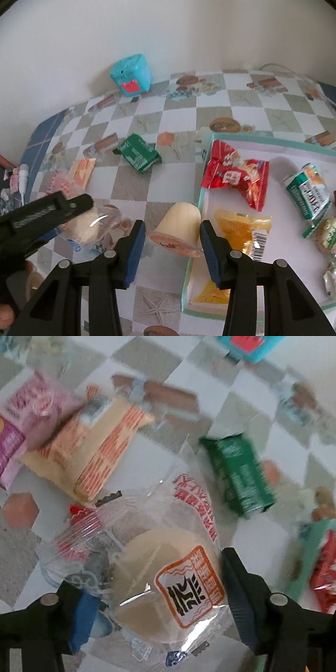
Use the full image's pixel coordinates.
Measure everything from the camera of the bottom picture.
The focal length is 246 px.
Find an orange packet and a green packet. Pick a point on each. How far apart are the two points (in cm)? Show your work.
Orange packet: at (95, 451), depth ~ 16.2 cm
Green packet: at (236, 473), depth ~ 20.4 cm
Difference across the image ~ 11.1 cm
Depth difference = 20.4 - 16.2 = 4.2 cm
Total distance = sqrt(difference across the image**2 + depth difference**2) = sqrt(11.1**2 + 4.2**2) = 11.9 cm
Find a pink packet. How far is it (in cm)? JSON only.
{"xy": [15, 431], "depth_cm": 14.9}
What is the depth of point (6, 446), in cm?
14.6
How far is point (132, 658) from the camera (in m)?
0.160
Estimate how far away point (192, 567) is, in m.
0.092
